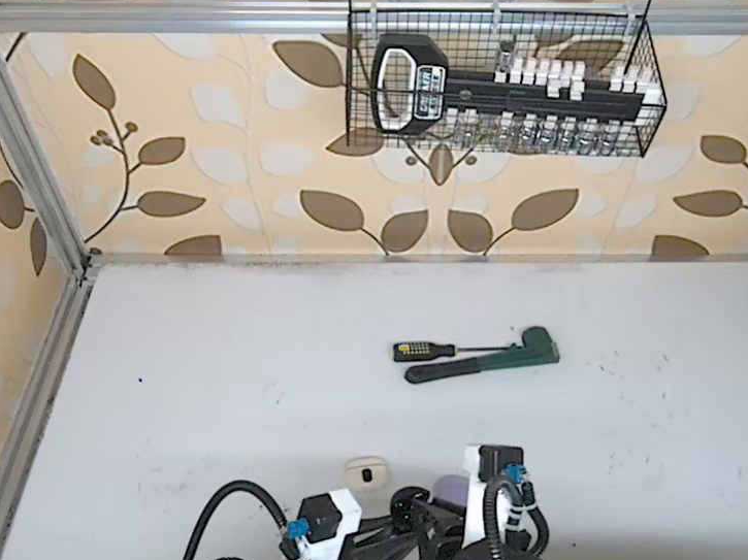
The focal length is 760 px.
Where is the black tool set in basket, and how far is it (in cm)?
(537, 98), 83.8 cm
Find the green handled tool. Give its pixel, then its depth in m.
(537, 347), 1.104 m
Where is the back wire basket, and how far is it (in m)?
(555, 85), 0.826 m
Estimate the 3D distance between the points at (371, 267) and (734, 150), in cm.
56.6
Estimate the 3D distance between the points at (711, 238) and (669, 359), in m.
0.26
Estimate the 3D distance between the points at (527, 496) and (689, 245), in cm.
78.3
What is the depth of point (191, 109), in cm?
105.2
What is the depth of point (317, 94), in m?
1.03
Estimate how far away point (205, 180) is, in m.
1.15
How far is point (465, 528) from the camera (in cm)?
64.2
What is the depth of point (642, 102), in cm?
84.7
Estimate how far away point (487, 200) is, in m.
1.17
